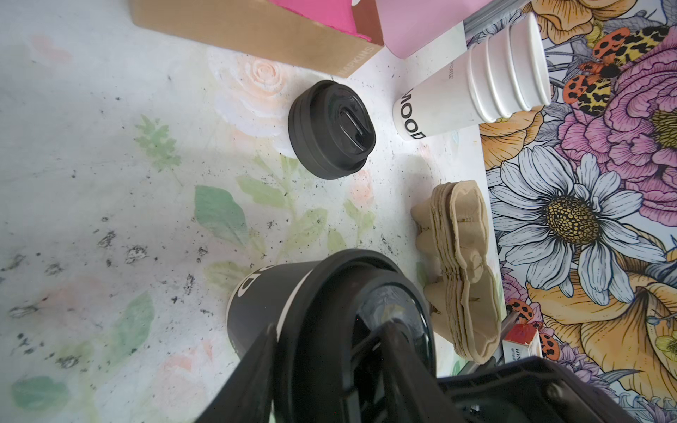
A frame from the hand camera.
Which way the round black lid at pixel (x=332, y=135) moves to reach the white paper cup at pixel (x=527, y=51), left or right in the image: right.
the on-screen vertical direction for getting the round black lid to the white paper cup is up
